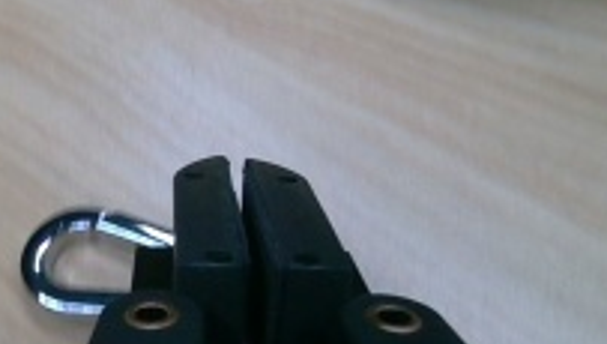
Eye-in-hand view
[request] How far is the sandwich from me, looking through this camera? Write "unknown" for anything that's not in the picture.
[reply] unknown
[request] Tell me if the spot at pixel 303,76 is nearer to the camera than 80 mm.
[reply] nope
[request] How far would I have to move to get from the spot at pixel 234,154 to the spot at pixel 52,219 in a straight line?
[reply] 42 mm
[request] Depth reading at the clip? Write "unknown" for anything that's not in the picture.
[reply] 127 mm
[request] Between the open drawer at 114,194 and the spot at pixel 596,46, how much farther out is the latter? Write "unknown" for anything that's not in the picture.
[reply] unknown
